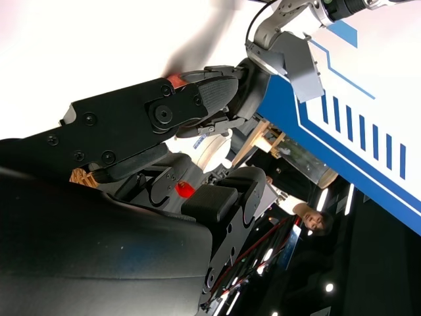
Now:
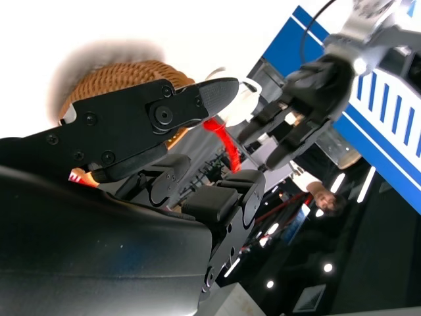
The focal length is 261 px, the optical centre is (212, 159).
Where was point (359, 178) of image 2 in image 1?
[342, 191]
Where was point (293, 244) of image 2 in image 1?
[290, 268]
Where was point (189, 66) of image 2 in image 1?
hidden
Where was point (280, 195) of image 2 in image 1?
[270, 218]
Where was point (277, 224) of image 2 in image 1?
[271, 250]
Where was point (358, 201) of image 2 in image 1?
[346, 213]
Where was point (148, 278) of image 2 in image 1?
on the gripper
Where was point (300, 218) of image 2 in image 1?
[293, 240]
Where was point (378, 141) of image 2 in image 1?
[351, 159]
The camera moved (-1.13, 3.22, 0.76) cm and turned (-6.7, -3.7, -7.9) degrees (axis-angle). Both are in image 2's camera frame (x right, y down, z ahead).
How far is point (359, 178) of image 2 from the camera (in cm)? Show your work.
Same point in image 1: (342, 191)
Lens distortion: small
With the camera's turn undone = (342, 191) rotated by (6.7, 3.7, 7.9) degrees = (358, 180)
Disparity in y = 180 - 178 = 2 px, too small to triangulate
Estimated depth ≈ 375.2 cm
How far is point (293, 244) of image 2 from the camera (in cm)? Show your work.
Same point in image 1: (290, 268)
Lens distortion: small
With the camera's turn undone = (290, 268) rotated by (6.7, 3.7, 7.9) degrees = (291, 246)
Disparity in x = 291 - 293 = -2 px, too small to triangulate
Estimated depth ≈ 349.0 cm
